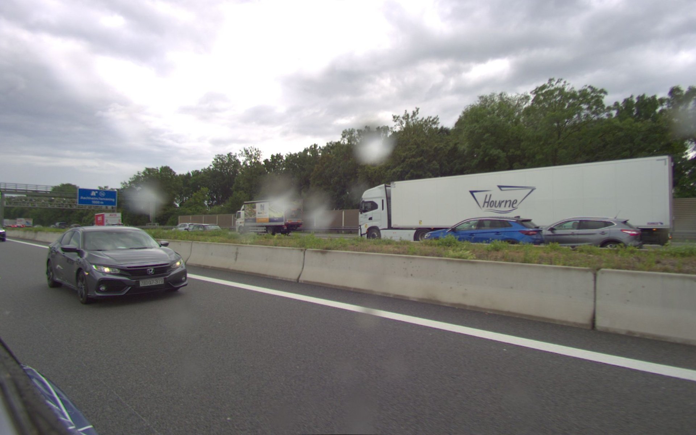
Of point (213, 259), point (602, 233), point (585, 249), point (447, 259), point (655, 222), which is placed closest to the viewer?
point (447, 259)

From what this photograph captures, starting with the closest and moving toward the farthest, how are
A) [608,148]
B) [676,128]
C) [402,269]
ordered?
[402,269] < [676,128] < [608,148]

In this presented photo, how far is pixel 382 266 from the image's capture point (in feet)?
24.2

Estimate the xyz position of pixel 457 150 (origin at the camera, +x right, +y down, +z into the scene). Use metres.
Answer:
(12.94, -7.21, 40.73)

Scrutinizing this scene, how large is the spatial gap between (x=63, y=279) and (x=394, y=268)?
7.44m

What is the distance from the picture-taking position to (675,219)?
47.7 ft

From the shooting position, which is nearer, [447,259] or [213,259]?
[447,259]

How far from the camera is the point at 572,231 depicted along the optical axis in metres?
11.3

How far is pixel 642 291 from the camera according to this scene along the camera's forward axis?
4661 millimetres

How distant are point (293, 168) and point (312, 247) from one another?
6909cm

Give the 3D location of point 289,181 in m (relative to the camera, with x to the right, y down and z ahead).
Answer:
(-10.85, -6.85, 73.18)

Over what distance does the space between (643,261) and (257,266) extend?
8.53 meters

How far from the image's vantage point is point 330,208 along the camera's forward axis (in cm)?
4782

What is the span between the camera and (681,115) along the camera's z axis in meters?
28.7

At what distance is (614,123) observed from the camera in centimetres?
3077

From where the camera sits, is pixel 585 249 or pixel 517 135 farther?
pixel 517 135

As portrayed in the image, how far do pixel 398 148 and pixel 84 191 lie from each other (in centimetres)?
6754

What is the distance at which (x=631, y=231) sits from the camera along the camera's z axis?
41.1ft

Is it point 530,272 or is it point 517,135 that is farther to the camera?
point 517,135

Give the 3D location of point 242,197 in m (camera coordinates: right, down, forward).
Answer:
(-20.64, -3.70, 74.63)

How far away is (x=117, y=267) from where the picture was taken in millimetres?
8818

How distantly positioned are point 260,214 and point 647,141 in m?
35.8

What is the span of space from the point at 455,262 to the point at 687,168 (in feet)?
46.6
